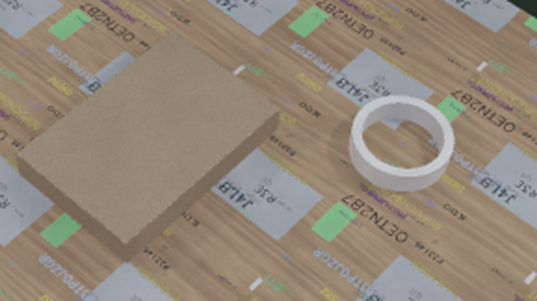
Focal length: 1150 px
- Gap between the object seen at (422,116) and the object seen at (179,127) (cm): 7
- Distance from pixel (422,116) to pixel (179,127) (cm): 23
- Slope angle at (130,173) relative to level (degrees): 0
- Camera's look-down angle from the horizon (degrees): 53
